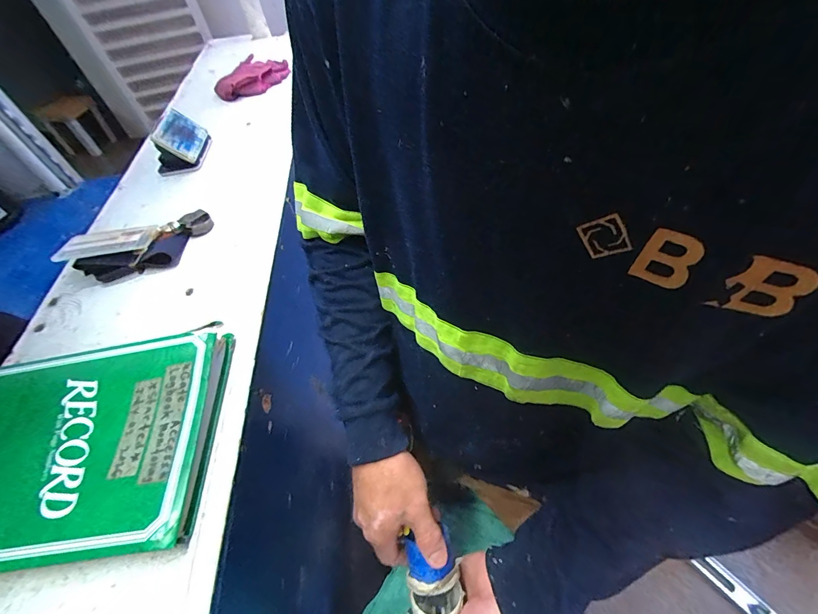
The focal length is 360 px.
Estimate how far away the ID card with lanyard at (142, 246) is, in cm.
47.7
